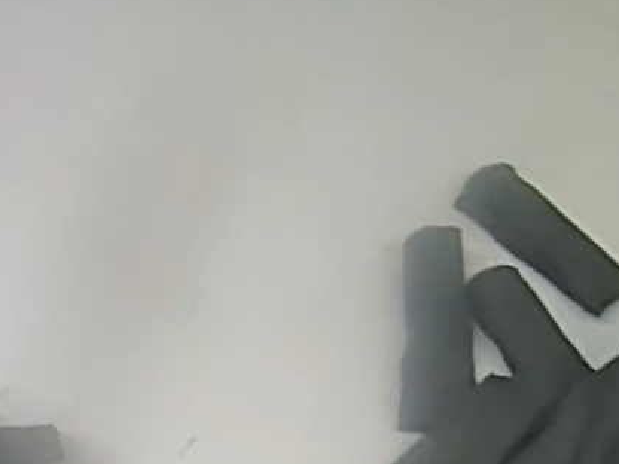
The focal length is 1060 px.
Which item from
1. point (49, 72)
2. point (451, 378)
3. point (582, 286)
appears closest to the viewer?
point (451, 378)

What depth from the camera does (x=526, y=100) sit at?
2.229ft

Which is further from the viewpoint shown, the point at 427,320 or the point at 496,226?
the point at 496,226

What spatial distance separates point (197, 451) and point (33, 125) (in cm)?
23.2

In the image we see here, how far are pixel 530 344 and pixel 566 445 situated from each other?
68 millimetres

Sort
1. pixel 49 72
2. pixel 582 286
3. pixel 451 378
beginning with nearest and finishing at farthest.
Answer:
pixel 451 378 < pixel 582 286 < pixel 49 72

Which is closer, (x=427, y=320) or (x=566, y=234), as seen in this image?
(x=427, y=320)

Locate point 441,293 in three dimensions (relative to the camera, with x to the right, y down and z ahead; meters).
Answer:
(0.064, 0.030, 0.527)

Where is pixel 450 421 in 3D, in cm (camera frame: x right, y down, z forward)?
(6.2, 8.4, 48.0)

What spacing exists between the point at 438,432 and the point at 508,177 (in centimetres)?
17.4

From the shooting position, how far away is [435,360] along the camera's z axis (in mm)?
507

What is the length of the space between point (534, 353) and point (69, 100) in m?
0.302

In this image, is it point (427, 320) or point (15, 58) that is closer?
point (427, 320)

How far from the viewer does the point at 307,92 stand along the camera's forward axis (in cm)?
66.0

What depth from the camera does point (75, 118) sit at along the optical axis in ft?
2.000

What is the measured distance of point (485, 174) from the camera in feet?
1.950

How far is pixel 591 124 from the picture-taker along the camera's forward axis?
661mm

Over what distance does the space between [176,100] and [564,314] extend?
0.841 ft

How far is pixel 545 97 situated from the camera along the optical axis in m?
0.682

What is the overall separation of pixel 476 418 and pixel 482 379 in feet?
0.083

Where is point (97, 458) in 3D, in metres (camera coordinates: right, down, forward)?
(-0.092, 0.098, 0.459)

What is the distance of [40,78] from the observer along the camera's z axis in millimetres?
627

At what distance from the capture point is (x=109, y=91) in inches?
24.67
